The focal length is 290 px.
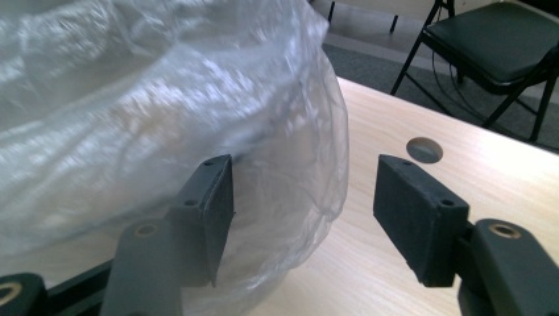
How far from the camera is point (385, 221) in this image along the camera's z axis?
0.096m

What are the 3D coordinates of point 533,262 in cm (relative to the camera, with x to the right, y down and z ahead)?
(4.9, 2.0, 5.5)

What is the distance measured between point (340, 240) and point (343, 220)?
0.026m

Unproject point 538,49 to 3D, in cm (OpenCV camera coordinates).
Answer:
(83.4, -34.8, 91.7)

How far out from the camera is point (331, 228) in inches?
13.99

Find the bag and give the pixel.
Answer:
[133, 111]

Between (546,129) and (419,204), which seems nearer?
(419,204)

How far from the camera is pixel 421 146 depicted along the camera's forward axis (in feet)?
1.400

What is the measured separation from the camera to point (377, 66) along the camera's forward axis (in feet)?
5.270

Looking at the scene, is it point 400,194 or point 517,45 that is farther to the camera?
point 517,45

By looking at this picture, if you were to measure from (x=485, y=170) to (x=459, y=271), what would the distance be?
1.294ft

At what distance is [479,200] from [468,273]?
0.361 meters

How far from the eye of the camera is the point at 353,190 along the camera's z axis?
38.5cm

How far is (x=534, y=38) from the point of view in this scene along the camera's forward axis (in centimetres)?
95.5

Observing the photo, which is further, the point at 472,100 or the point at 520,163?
the point at 472,100

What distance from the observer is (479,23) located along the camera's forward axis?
3.402ft

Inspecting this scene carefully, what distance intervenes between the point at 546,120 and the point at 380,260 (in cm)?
145.9

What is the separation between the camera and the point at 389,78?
1.532 meters
